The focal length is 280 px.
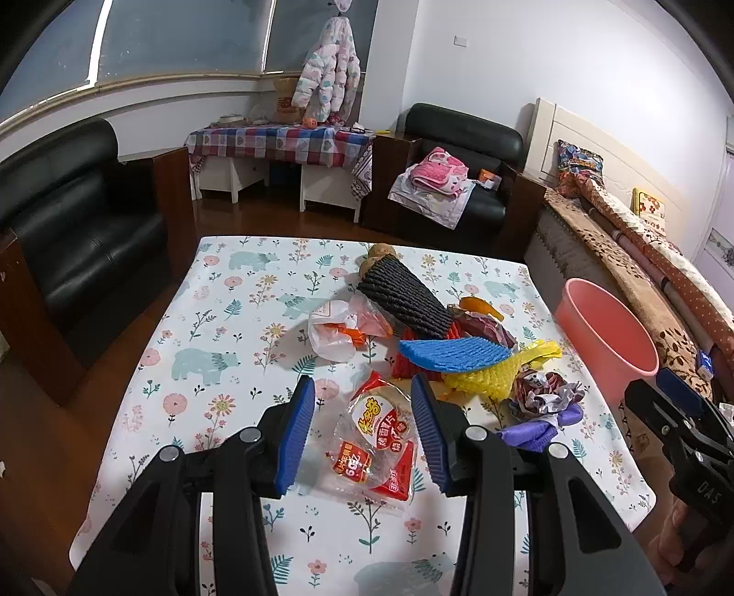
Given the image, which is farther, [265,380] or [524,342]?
[524,342]

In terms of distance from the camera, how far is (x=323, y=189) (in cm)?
152.2

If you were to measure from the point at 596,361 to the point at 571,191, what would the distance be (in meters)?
1.55

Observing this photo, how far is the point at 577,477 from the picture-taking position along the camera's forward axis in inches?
1.89

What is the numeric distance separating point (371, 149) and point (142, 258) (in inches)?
44.84

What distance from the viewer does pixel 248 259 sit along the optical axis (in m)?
0.34

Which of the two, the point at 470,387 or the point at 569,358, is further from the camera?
the point at 569,358

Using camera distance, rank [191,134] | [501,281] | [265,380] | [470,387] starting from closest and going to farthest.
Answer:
[470,387]
[265,380]
[501,281]
[191,134]

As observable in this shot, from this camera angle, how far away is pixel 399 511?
155 mm

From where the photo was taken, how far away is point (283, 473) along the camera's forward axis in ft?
0.22

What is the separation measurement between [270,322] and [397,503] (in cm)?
20.1

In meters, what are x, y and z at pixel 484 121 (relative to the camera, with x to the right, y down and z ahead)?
(0.795, -1.255, 1.433)

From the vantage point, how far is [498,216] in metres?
1.24

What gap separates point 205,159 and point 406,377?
2005 millimetres

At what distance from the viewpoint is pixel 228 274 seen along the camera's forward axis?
31.8 centimetres

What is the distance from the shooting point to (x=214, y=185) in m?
1.64

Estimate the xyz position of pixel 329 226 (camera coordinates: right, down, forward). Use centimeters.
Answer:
(-19.5, -48.1, 153.7)

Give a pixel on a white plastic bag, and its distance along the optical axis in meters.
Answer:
(328, 333), 0.231 meters

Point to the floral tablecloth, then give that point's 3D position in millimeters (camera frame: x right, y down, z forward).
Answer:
[220,330], at (-141, 19, 252)
